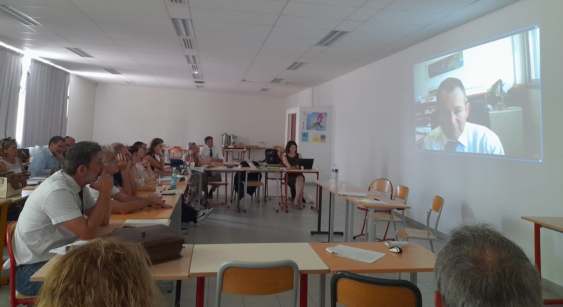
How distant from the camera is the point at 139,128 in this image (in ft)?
37.8

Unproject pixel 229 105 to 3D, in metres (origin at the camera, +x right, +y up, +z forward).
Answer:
(-1.99, 1.83, 12.18)

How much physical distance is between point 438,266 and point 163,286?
8.64 feet

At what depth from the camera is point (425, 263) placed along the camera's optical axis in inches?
73.8

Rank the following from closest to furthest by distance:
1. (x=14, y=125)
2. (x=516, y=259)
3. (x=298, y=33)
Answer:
(x=516, y=259)
(x=298, y=33)
(x=14, y=125)

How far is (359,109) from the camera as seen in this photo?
715cm

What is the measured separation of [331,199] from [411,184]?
66.3 inches

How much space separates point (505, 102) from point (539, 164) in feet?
2.53

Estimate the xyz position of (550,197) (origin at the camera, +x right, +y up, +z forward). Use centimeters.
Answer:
(262, -43, 311)

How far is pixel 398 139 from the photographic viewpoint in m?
5.62

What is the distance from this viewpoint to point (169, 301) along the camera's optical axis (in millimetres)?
2682

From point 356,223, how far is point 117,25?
15.9 ft

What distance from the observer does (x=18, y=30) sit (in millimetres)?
5227

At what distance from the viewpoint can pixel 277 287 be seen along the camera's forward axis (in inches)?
62.7

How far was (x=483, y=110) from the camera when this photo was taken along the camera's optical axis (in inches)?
152

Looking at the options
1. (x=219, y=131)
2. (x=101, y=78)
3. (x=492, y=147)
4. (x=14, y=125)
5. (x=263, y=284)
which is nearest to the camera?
(x=263, y=284)

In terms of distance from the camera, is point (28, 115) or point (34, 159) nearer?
point (34, 159)

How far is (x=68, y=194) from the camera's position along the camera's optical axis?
191cm

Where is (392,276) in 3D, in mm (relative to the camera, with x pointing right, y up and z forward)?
(1125, -1244, 3252)

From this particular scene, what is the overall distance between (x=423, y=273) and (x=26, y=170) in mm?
6237

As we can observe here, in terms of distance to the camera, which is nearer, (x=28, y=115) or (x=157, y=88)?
(x=28, y=115)

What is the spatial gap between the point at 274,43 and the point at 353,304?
15.2ft

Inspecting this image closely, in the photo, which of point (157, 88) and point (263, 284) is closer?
point (263, 284)
